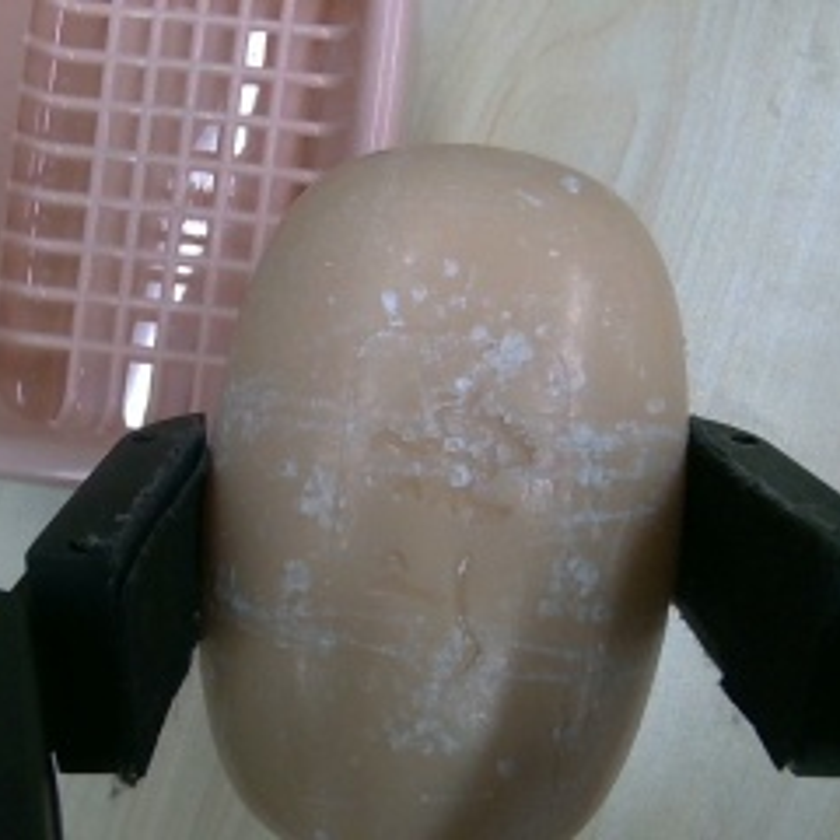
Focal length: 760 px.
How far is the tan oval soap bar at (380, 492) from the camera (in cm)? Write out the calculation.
Physical size ≈ 5.1 cm
Edges: (211, 485), (676, 505)
Size in the image = √((676 − 211)² + (505 − 485)²) = 465 px
Depth = focal length × physical size / size in the image = 760 × 5.1 / 465 = 8.3 cm
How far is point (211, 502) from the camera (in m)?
0.09
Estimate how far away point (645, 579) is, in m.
0.08
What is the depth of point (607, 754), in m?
0.08
